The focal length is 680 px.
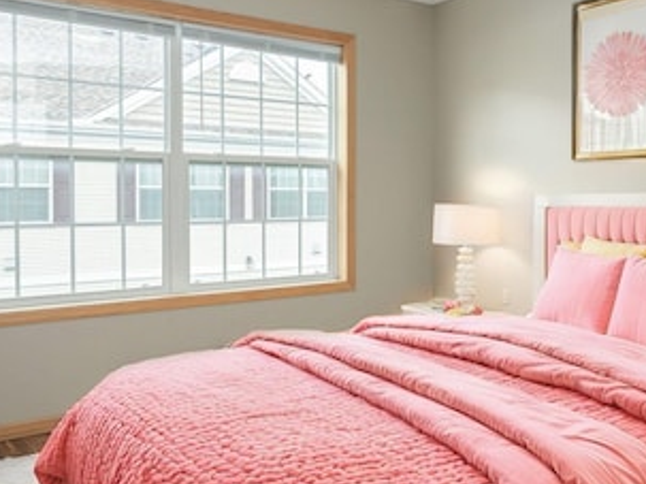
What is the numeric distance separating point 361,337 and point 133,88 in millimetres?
2104

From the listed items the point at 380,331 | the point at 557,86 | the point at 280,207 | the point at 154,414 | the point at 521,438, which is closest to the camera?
the point at 521,438

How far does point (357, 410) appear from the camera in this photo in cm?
187

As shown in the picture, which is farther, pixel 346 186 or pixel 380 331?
pixel 346 186

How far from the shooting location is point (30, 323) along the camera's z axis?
11.9 ft

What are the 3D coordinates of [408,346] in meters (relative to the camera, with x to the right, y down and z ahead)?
(0.32, 0.38, 2.46)

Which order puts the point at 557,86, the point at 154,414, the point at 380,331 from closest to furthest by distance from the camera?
the point at 154,414 → the point at 380,331 → the point at 557,86

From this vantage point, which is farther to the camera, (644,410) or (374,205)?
(374,205)

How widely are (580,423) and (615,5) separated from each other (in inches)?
99.9

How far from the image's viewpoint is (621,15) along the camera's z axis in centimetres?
324

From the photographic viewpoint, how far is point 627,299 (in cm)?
250

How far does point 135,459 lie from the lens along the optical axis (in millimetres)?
1828

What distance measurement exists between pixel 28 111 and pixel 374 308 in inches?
91.1

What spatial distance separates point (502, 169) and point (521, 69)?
625 mm

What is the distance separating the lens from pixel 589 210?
3352 mm

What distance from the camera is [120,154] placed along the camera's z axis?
386cm

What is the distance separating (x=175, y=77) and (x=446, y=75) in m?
1.79

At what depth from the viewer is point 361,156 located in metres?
4.46

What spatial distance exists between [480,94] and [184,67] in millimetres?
1815

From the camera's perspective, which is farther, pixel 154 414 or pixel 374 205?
pixel 374 205

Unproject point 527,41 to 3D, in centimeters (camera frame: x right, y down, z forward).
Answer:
(123, -120, 385)

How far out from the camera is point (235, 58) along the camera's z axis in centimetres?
412

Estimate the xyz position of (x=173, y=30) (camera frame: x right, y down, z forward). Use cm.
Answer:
(-81, -119, 392)
